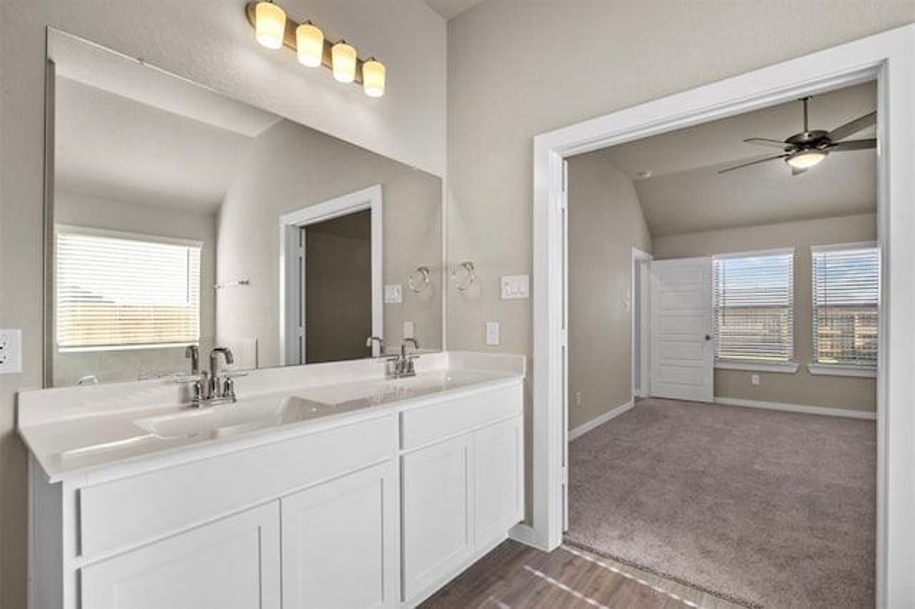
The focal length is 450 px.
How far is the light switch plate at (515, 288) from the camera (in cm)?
234.2
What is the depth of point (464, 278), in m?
2.576
